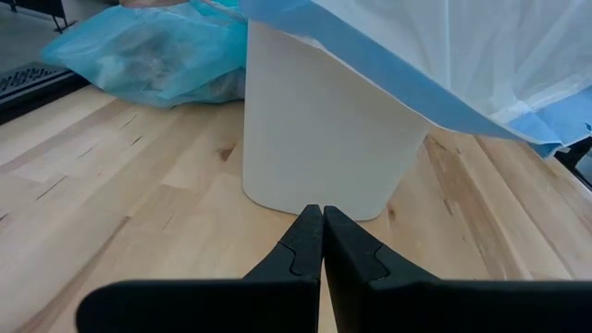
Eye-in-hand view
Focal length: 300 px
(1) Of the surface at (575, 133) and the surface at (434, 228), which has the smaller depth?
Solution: the surface at (575, 133)
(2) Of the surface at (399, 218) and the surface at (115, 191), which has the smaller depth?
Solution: the surface at (115, 191)
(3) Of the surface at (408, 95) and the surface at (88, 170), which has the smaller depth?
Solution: the surface at (408, 95)
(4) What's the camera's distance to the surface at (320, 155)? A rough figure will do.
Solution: 236mm
